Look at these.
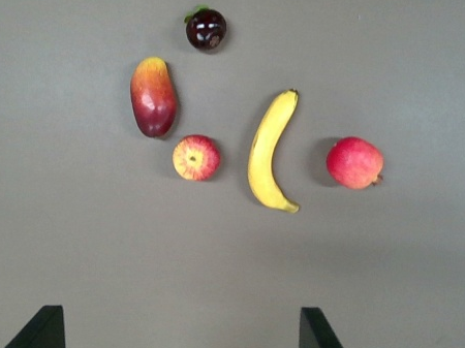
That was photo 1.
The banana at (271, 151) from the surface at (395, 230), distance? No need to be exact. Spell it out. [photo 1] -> twenty-four centimetres
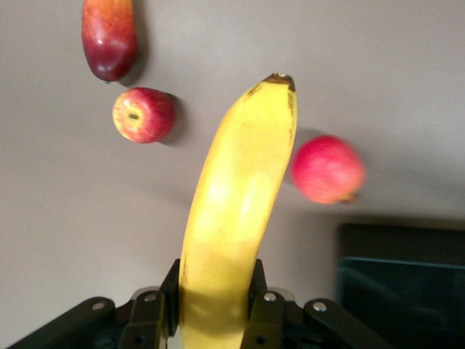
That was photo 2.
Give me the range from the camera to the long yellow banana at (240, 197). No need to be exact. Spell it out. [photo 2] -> eleven centimetres
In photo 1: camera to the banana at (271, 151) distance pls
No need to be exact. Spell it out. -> sixty-two centimetres
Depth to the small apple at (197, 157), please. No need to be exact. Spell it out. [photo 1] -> fifty-nine centimetres
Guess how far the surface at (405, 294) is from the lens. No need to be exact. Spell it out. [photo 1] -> sixty-seven centimetres
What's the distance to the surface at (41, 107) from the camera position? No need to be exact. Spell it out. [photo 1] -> sixty-four centimetres
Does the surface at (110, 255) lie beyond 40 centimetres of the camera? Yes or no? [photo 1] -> yes
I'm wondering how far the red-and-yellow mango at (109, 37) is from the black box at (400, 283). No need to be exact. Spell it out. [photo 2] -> forty-eight centimetres
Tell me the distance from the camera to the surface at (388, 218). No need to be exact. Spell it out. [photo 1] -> sixty-six centimetres
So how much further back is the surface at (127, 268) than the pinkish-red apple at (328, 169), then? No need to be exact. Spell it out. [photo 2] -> twenty centimetres
